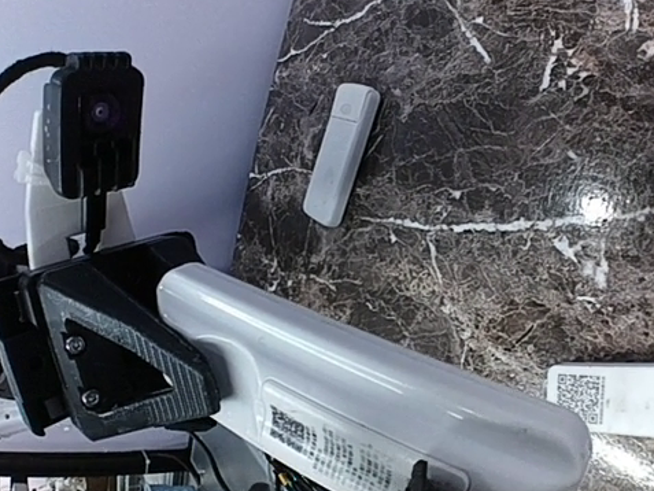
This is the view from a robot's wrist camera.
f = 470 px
Going by depth from the camera, is the point at (368, 270) the nearer one relative to the point at (549, 214)? -> no
Tell me how far into the scene the point at (584, 324) sits, measured from the camera. -> 24 cm
So how far away from us is the point at (226, 335) in this picture? -> 12 cm
From this vantage point, how far off is the point at (113, 39)? -> 53 cm
From this vantage point, how far off is the point at (631, 144)? -> 22 cm
